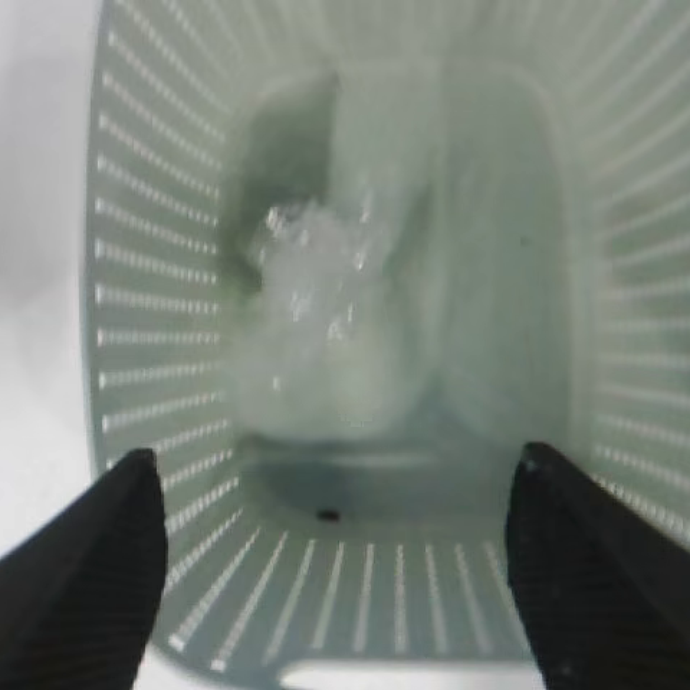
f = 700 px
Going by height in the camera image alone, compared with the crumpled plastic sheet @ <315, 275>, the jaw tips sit lower.
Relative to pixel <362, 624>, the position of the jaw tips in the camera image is higher.
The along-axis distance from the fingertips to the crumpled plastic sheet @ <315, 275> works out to 0.137 meters.
